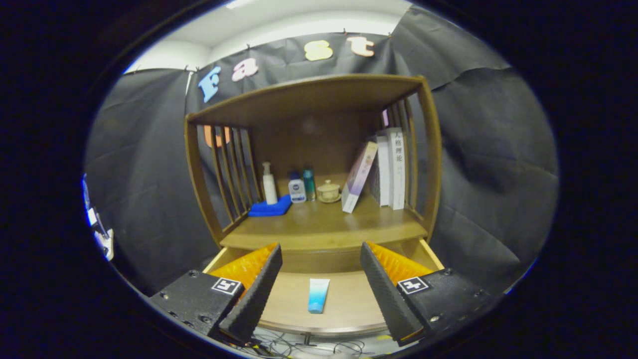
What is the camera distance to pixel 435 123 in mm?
237

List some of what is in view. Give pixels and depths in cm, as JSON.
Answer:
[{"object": "white pump bottle", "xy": [269, 184], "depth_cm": 51.3}, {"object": "wooden cabinet", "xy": [319, 164], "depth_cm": 52.1}, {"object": "saucer", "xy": [330, 201], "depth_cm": 51.8}, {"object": "slim teal bottle", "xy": [309, 184], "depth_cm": 52.8}]

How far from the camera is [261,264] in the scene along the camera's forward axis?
0.10 m

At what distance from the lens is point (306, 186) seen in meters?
0.53

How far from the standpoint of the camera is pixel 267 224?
1.392 feet

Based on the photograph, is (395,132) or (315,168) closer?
(395,132)

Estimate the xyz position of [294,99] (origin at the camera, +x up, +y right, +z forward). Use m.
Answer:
(0.233, -0.072, 0.345)

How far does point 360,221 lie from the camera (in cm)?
39.9

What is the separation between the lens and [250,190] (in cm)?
54.2

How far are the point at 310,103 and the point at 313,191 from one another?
0.32 m

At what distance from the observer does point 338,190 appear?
0.54 m

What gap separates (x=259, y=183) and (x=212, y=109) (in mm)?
347

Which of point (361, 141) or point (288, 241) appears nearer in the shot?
point (288, 241)

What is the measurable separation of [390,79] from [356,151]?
0.30 m

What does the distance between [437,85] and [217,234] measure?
1203 millimetres

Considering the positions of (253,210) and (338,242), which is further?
(253,210)

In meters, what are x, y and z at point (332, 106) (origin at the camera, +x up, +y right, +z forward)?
(0.254, 0.025, 0.423)

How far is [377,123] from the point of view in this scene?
18.48 inches
